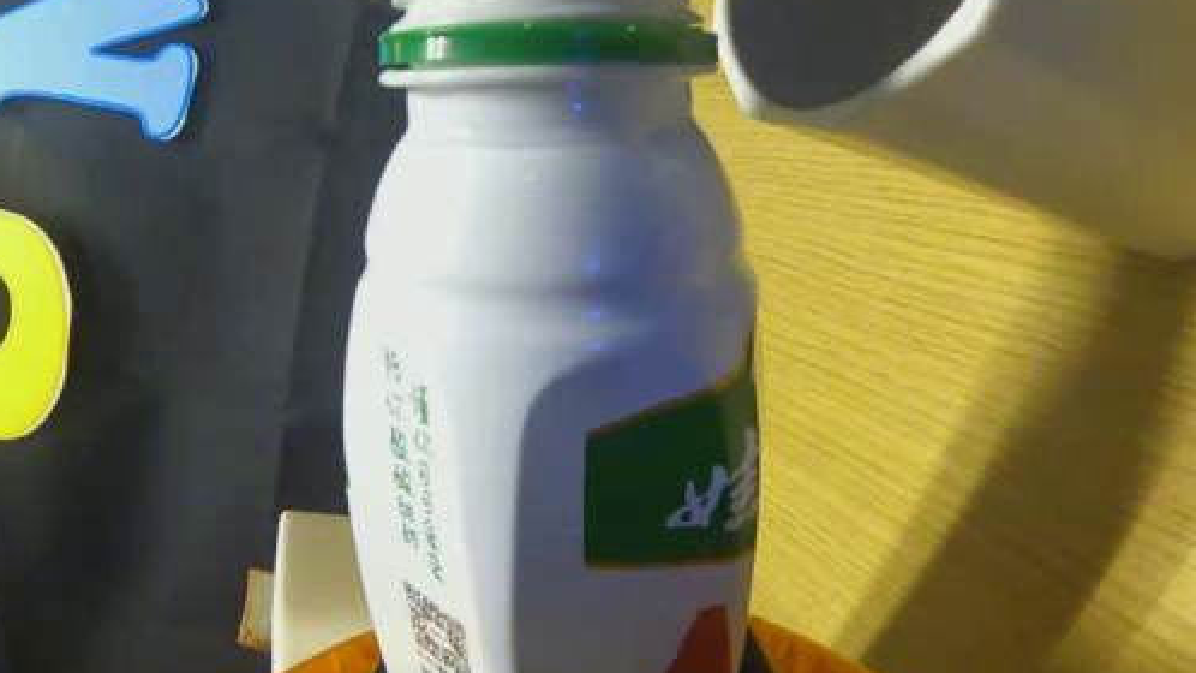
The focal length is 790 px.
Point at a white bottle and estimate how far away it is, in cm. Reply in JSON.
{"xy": [555, 453], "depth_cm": 8.4}
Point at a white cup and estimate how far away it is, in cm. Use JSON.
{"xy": [1014, 13], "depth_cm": 8.7}
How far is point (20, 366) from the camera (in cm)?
68.1
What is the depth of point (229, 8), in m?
0.69
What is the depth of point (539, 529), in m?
0.09
